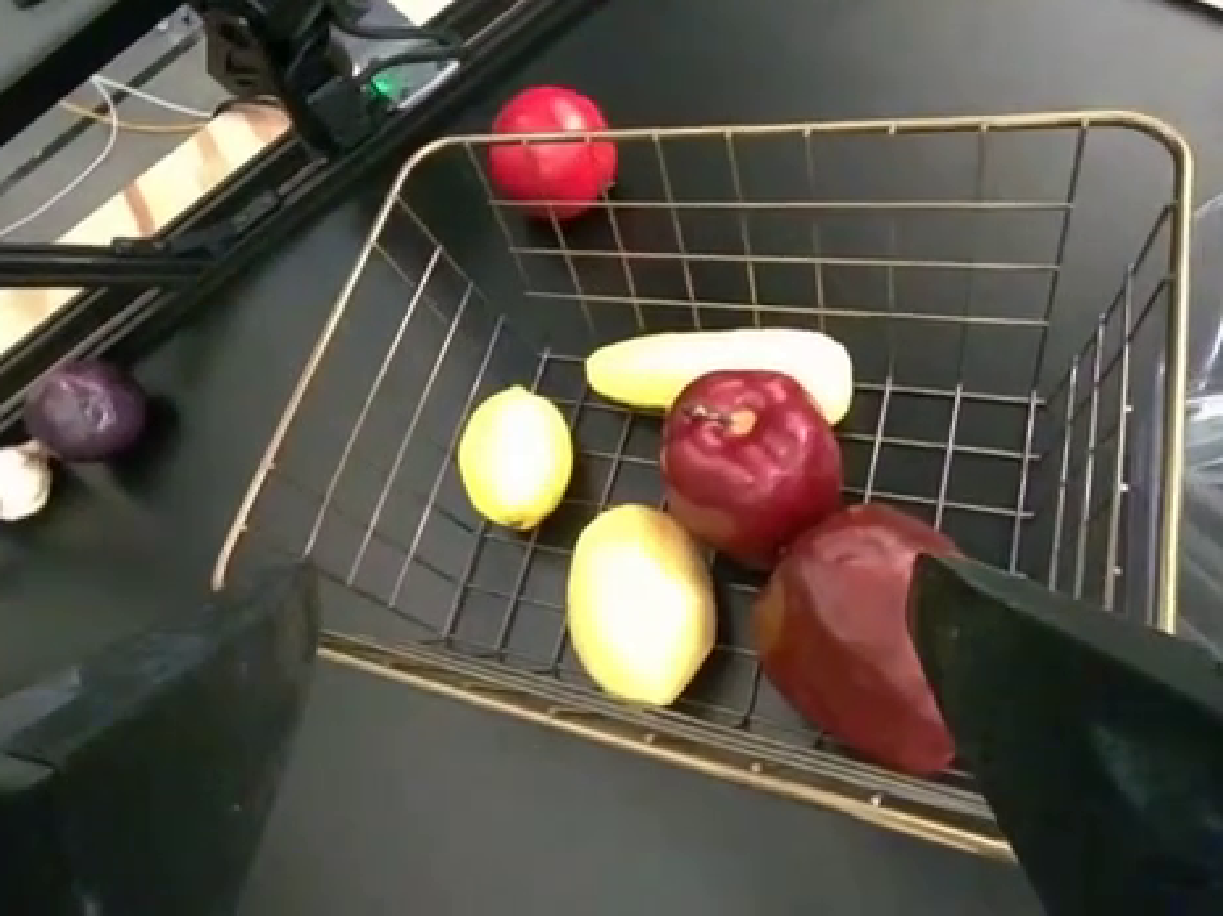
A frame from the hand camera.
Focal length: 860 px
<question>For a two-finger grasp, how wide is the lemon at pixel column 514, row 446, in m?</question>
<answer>0.053 metres.</answer>
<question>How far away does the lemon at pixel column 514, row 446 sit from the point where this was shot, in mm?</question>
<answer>386 millimetres.</answer>
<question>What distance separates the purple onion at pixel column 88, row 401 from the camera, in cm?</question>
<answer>51.2 centimetres.</answer>
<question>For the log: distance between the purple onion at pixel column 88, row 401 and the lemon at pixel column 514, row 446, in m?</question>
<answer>0.292 metres.</answer>
